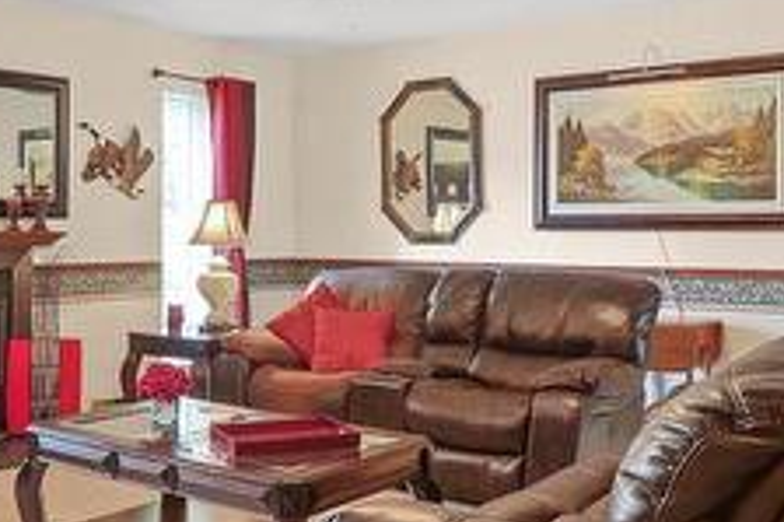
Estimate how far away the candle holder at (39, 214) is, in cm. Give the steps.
Opposite edges: (41, 185), (39, 236)
Physical size: about 28.0 cm
Apparent size = sqrt((41 - 39)^2 + (236 - 185)^2) = 51 px
Focal length: about 1020 px
Depth = focal length * physical size / apparent size = 1020 * 28.0 / 51 = 560.0 cm
